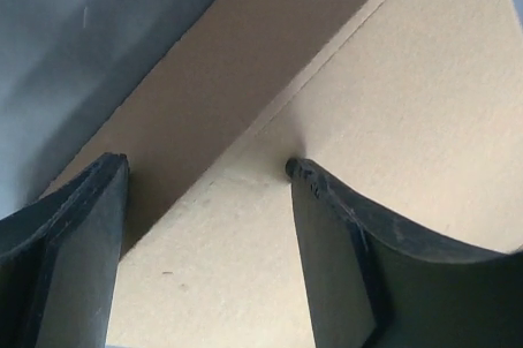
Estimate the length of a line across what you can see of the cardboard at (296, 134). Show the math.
Real span ~ 14.4 cm
Opposite edges: (130, 232), (513, 8)
Span in the image = sqrt((513 - 130)**2 + (232 - 8)**2) = 444 px
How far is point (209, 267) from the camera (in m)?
0.159
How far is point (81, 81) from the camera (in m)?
0.169
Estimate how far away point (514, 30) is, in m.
0.156
